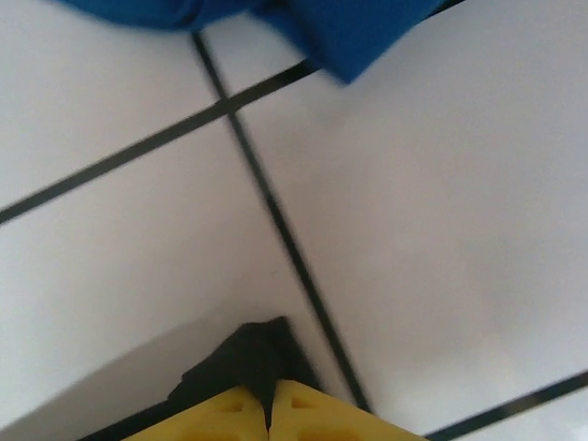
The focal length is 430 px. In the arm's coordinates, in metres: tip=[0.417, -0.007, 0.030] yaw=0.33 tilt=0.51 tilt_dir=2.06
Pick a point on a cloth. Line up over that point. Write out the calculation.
Cloth: at (342, 28)
Where the gripper would land: (272, 385)
Offset right in the image ≈ 0.017 m
Offset up in the image ≈ 0.079 m
Image right, in the arm's axes = (cos(yaw), sin(yaw)) = (cos(0.33), sin(0.33)) = (0.946, 0.324)
Image up, in the arm's axes = (-sin(yaw), cos(yaw)) = (-0.324, 0.946)
Move = offset right × image right + offset up × image up = 0.017 × (0.946, 0.324) + 0.079 × (-0.324, 0.946) = (-0.010, 0.080) m
Goal = tip + move = (0.417, -0.007) + (-0.010, 0.080) = (0.407, 0.073) m
Distance to move = √((-0.010)² + 0.080²) = 0.081 m
Already lined up (within 0.02 m)? 0.081 ≥ 0.02, so no
